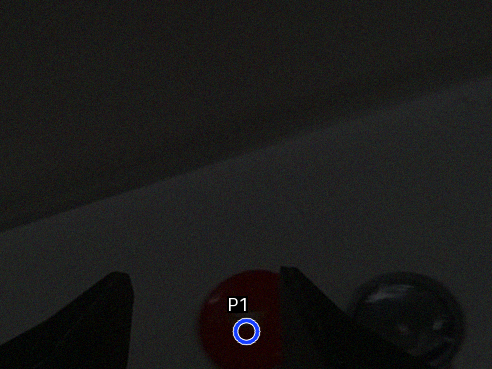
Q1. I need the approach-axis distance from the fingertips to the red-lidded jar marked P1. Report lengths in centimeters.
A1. I'd say 6.9 cm.

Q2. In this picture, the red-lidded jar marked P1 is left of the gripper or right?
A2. Pretty sure it's right.

